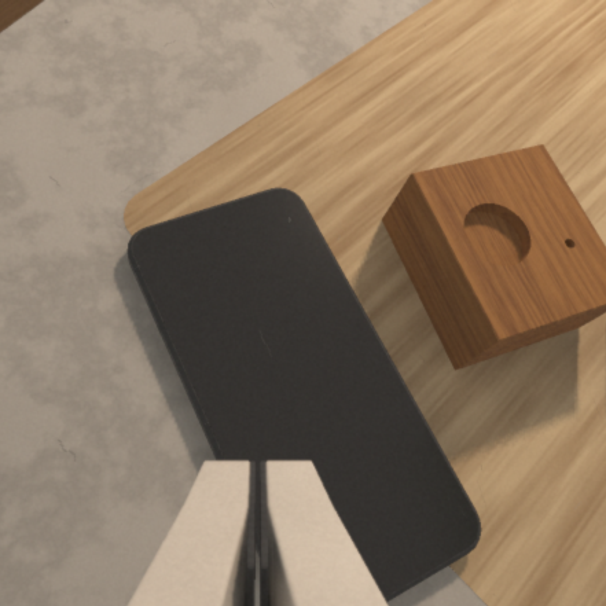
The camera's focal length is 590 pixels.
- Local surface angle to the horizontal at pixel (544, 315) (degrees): 1
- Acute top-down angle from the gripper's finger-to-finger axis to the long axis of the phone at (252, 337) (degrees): 64
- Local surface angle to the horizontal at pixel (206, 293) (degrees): 0
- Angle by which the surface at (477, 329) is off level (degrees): 90
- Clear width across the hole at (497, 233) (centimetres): 3
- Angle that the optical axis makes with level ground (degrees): 62
